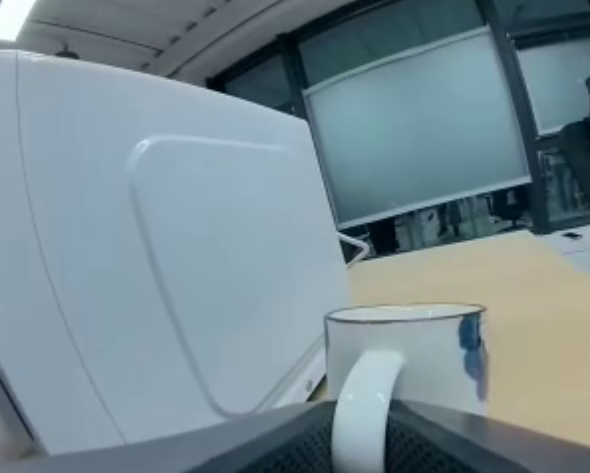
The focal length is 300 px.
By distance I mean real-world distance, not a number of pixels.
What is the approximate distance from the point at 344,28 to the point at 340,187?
4.755 feet

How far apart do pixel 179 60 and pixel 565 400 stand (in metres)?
3.406

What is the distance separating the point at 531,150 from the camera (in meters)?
1.762

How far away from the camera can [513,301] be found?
29.8 cm

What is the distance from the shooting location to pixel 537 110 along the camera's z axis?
1708 mm

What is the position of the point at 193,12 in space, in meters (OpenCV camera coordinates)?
(-0.949, -1.924, 2.337)

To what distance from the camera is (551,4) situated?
1.502m

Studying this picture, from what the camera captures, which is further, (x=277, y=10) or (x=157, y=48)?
(x=157, y=48)

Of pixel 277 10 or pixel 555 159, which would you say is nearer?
pixel 555 159

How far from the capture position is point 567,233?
159.0 centimetres

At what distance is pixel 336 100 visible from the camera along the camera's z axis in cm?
251.3

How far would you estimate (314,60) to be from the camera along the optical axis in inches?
102.21

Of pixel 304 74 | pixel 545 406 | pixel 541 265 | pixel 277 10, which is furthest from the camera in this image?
pixel 304 74

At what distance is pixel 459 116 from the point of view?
203.6 cm

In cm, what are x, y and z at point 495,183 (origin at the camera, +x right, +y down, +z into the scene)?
(152.5, -43.1, 198.6)

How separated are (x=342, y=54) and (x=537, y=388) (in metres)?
2.893

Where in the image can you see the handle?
(364, 430)

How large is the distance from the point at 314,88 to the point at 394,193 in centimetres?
118.8
